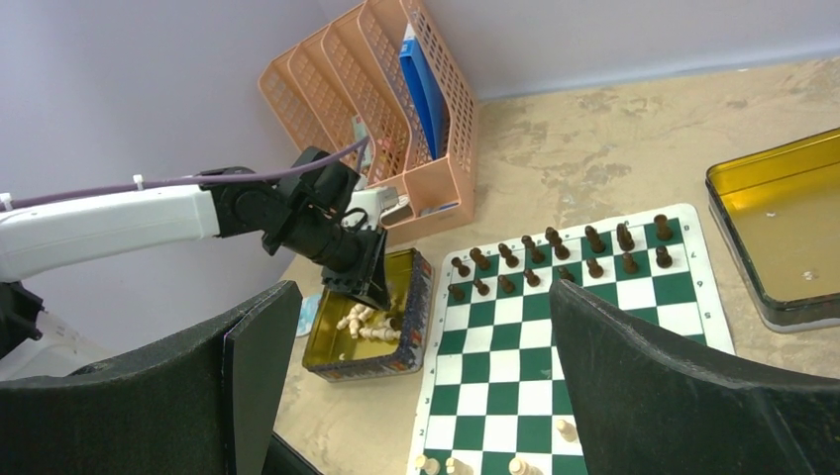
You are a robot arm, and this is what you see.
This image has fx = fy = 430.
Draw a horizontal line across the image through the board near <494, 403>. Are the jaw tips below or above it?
In the image, the jaw tips are above the board near <494, 403>.
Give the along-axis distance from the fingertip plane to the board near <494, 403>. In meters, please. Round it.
Looks like 0.08m.
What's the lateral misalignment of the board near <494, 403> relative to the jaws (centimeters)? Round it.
About 8cm to the right, I think.
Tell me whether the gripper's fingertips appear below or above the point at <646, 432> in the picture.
The gripper's fingertips appear above the point at <646, 432> in the picture.
